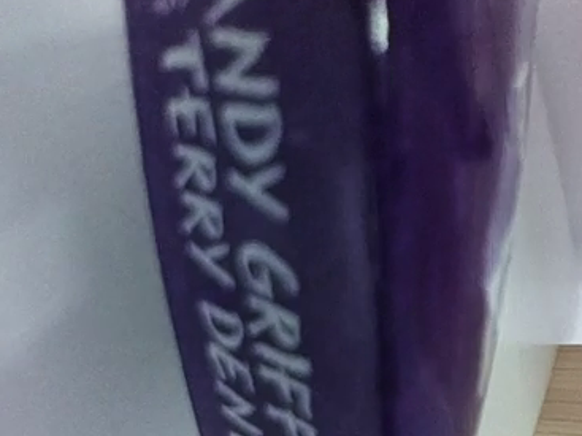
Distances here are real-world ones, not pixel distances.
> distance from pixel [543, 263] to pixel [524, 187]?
8.3 cm
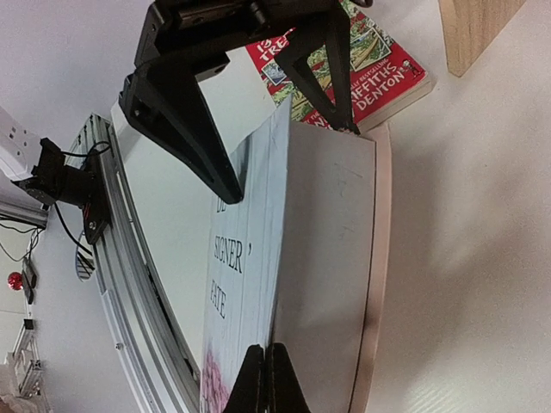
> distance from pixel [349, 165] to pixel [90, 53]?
58.0 cm
